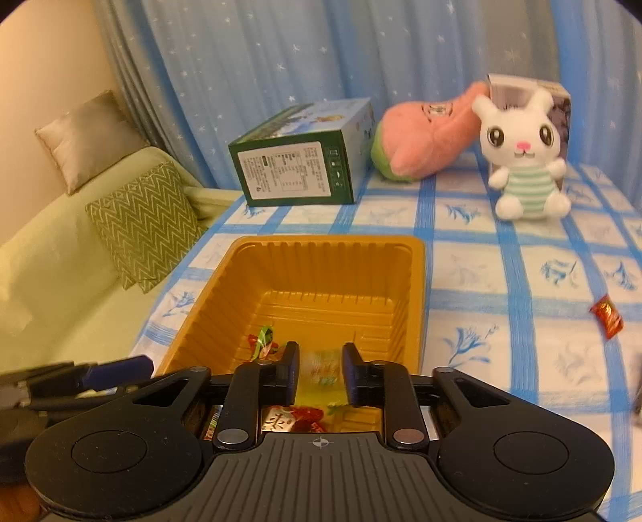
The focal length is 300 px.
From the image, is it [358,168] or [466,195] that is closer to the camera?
[466,195]

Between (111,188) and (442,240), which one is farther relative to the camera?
(111,188)

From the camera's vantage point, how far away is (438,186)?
1.504 ft

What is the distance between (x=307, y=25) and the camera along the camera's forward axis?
0.556 m

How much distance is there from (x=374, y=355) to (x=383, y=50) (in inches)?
26.35

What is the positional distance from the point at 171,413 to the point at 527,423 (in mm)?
86

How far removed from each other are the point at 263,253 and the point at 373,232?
15.8 centimetres

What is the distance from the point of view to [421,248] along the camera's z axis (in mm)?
274

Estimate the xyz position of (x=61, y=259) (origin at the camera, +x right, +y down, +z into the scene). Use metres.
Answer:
(-0.980, -0.072, 0.827)

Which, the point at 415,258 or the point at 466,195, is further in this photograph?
the point at 466,195

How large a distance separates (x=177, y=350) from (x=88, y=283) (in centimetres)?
106.6

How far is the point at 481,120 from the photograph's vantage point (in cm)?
34.5

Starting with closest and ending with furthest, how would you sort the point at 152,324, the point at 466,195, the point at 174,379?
the point at 174,379 < the point at 152,324 < the point at 466,195

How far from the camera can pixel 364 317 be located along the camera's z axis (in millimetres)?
310

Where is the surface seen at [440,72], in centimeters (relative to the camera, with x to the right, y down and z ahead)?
(28.3, -48.2, 54.1)

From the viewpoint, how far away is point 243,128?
988 mm

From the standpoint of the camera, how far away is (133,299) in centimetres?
98.5

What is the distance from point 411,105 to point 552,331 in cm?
41.2

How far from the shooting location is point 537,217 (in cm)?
33.7

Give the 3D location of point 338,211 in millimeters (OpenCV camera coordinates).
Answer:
(29, -105, 465)

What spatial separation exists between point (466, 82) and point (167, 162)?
1.099 metres

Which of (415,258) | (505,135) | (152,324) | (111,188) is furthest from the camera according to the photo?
(111,188)

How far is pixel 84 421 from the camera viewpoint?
5.0cm
